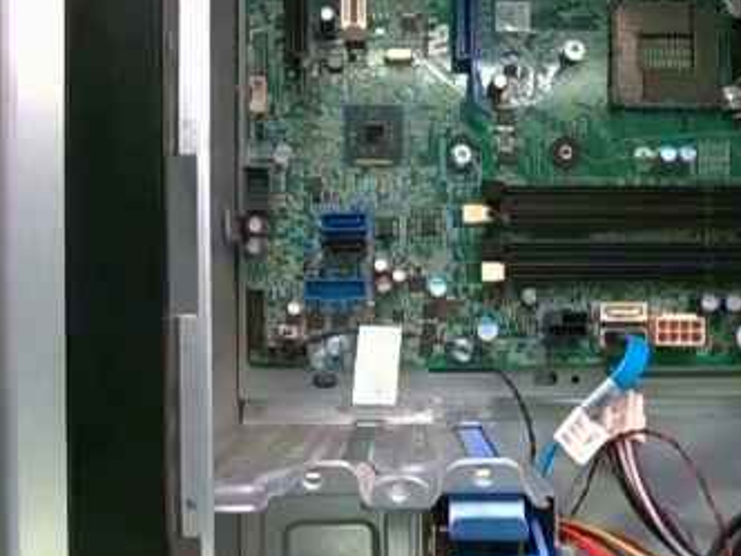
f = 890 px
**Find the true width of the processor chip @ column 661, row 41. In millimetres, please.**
Around 40 millimetres across.

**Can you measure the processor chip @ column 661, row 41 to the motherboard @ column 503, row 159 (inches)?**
Roughly 2.9 inches in a straight line.

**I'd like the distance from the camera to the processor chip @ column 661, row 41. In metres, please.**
Its depth is about 0.330 metres.

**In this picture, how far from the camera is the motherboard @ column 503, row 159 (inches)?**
The depth is 12.9 inches.

